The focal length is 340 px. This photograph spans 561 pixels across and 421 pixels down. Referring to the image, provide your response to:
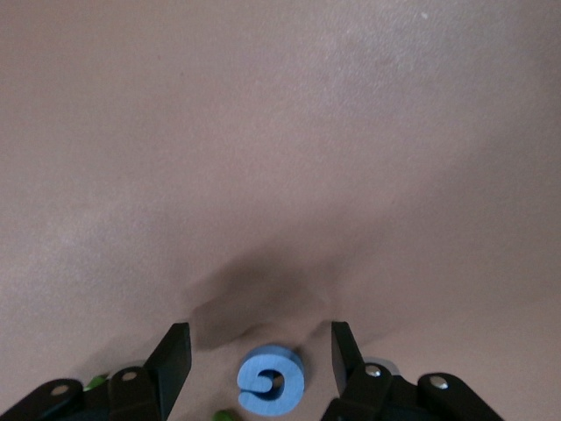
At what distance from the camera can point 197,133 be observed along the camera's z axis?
0.148 meters

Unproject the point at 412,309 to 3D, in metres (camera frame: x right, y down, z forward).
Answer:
(0.061, 0.046, 0.159)

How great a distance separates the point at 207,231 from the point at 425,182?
3.94 inches

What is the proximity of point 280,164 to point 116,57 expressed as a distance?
0.083m

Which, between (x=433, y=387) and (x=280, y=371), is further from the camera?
(x=280, y=371)

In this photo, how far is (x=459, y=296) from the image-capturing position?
6.21 inches

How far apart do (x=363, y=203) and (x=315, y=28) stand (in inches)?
3.05

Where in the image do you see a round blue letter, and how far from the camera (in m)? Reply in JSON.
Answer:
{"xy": [273, 380], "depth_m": 0.159}

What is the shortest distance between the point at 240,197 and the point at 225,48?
2.51 inches

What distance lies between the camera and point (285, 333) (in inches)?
6.32

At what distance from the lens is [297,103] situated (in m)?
0.146

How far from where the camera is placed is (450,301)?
158 mm

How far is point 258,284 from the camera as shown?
15.7cm

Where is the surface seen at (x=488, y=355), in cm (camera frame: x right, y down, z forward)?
(9.9, 6.9, 16.2)

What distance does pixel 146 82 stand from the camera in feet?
0.475

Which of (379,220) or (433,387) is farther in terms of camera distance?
(379,220)

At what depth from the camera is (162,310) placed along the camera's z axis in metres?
0.159
